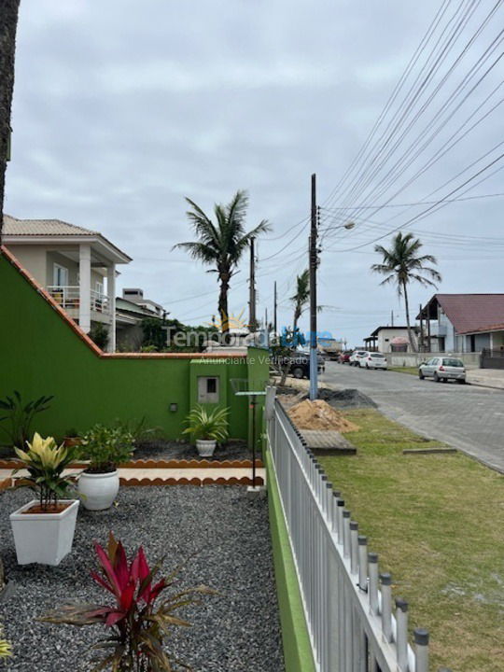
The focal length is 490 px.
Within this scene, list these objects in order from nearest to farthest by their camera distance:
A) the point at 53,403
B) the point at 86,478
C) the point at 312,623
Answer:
the point at 312,623
the point at 86,478
the point at 53,403

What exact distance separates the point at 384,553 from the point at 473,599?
1.02 m

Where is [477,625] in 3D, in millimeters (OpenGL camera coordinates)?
(1529, -1966, -3328)

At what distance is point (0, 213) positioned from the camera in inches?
159

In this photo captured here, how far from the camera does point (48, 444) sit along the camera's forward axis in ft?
15.3

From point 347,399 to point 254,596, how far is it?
14.9 metres

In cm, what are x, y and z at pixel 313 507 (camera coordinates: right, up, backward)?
(28, -77, -221)

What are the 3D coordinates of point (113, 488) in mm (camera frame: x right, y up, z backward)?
(-1608, -1770, -5691)

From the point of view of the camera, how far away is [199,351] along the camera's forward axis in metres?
20.7

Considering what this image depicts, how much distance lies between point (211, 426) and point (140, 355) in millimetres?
1978

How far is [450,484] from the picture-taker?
7082 mm

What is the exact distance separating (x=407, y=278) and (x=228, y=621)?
4488 centimetres

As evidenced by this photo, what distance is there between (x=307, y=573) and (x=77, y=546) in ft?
10.2

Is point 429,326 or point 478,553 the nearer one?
point 478,553

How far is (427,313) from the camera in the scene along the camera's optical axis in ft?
168

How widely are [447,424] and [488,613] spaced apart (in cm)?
1023

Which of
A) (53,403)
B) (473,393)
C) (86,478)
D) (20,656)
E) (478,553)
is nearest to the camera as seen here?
(20,656)

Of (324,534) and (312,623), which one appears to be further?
(312,623)

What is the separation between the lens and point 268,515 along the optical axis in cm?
557

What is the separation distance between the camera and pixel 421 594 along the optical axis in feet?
12.4

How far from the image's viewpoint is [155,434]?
9.19 meters

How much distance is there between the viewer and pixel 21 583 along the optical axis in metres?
3.89

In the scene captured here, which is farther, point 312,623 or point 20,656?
point 20,656
